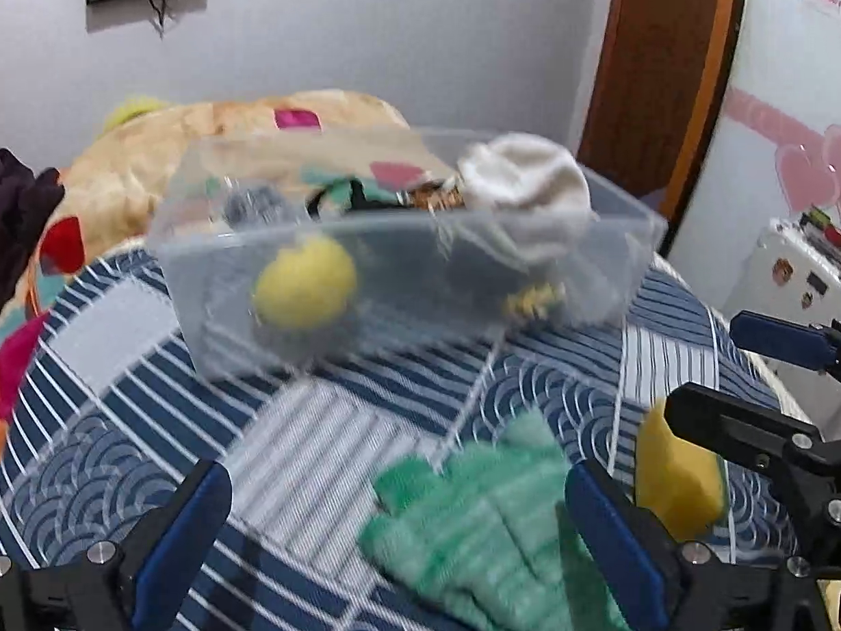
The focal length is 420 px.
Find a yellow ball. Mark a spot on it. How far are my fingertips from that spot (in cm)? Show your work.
Where the fingertips would meet: pixel (398, 456), depth ≈ 13.1 cm
Yellow ball: pixel (305, 289), depth ≈ 16.2 cm
Ahead = object depth - fingertip depth = 16.2 - 13.1 = 3.1 cm
Right of the fingertips ≈ -3.7 cm
Down from the fingertips ≈ -5.7 cm
Straight-line distance = sqrt(ahead^2 + right^2 + down^2) = sqrt(3.1^2 + (-3.7)^2 + (-5.7)^2) = 7.5 cm
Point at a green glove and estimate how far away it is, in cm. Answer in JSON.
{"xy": [495, 541], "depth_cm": 11.2}
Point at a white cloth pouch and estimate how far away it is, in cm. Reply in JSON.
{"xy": [526, 196], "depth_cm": 20.9}
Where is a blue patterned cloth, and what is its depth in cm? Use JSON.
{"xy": [139, 397], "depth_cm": 16.6}
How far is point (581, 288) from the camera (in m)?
0.215
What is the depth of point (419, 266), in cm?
17.2
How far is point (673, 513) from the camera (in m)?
0.121
